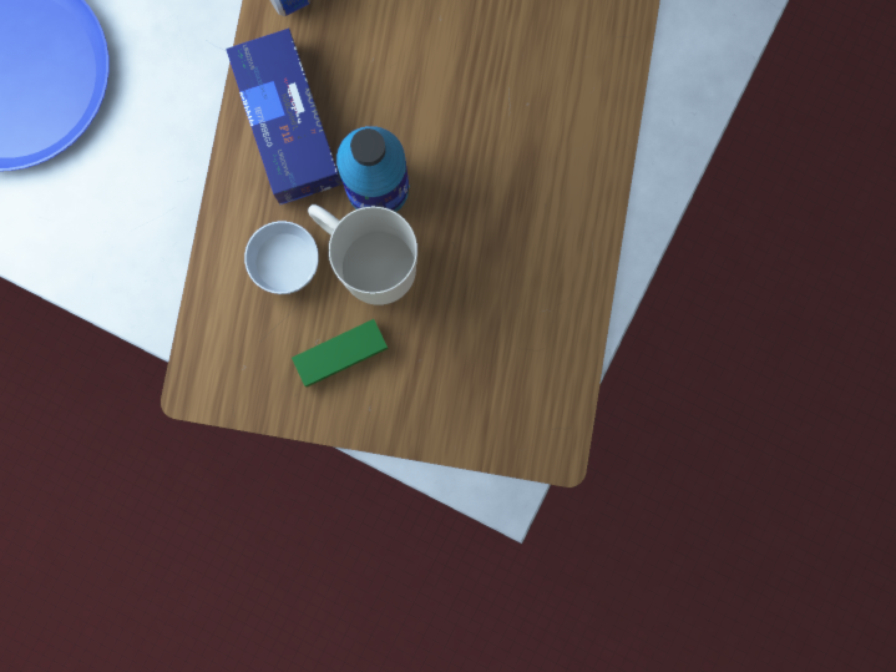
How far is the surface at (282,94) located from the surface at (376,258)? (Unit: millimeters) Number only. 181
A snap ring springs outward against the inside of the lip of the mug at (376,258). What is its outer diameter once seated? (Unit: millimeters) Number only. 77
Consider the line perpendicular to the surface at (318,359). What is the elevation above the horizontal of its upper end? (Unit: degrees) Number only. 90
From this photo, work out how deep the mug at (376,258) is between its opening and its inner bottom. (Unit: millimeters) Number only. 88
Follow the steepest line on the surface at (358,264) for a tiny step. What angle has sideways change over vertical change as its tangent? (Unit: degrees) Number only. 90
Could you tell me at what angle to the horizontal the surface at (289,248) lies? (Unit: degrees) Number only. 0
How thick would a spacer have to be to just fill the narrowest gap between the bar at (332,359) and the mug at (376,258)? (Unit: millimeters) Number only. 15
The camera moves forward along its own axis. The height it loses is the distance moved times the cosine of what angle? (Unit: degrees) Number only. 7
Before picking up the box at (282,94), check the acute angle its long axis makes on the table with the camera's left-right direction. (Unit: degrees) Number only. 71
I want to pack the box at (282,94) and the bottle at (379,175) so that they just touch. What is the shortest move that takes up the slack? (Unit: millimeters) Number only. 4
